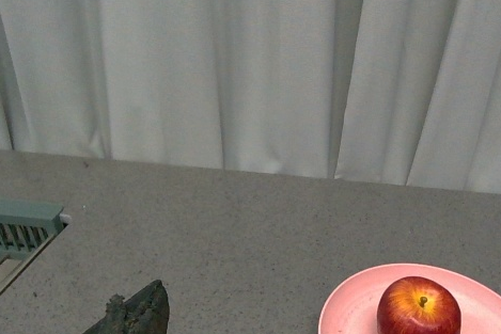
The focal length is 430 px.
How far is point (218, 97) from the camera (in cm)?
69.8
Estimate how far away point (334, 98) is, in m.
0.69
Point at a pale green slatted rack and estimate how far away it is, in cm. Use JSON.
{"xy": [4, 229], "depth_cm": 63.5}
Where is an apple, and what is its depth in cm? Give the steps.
Position in the image: (418, 320)
Edge pixels: (377, 322), (460, 322)
Size in the image = 460 - 377 = 83 px
Actual size ≈ 7.6 cm
Depth = focal length × actual size / size in the image = 430 × 7.6 / 83 = 39.4 cm
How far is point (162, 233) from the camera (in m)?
0.59
